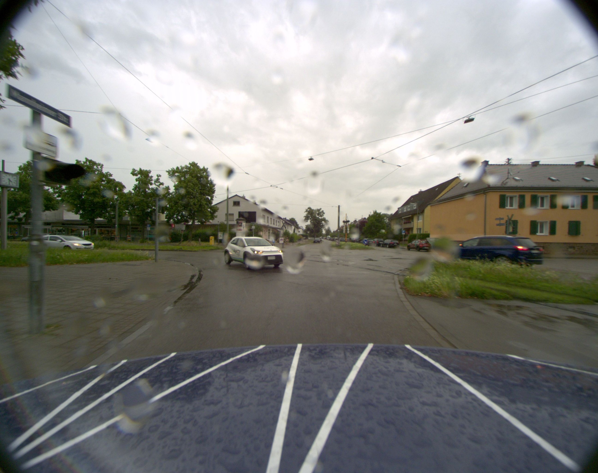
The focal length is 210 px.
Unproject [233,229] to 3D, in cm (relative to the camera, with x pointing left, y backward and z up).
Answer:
(1289, -4060, 177)

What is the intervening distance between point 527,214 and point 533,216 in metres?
0.64

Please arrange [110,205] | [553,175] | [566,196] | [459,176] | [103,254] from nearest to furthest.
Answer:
1. [103,254]
2. [566,196]
3. [553,175]
4. [110,205]
5. [459,176]

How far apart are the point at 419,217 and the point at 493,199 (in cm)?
2298

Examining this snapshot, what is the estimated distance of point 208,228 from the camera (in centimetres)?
3921

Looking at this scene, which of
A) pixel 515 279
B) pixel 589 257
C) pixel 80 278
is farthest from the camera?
pixel 589 257

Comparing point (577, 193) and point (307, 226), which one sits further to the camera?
point (307, 226)

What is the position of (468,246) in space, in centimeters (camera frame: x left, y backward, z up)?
(-998, -1242, -46)

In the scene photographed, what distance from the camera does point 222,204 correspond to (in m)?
41.8

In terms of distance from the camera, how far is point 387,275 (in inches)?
352

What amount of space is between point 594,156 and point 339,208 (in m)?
52.8

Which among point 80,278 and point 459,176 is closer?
point 80,278

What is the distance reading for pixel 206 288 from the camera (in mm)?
6970

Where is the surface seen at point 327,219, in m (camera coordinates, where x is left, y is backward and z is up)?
(-10.39, -79.14, 7.46)

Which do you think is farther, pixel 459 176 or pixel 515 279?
pixel 459 176

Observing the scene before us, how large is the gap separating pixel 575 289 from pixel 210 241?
32.6 meters

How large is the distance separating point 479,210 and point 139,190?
45.2 metres

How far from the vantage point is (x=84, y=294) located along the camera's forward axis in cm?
594

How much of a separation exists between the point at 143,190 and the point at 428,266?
125 ft

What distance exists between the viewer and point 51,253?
36.1 ft

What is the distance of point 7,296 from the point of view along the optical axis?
5415mm

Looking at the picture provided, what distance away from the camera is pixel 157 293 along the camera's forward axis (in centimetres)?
632

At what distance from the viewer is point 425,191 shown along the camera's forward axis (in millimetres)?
51136
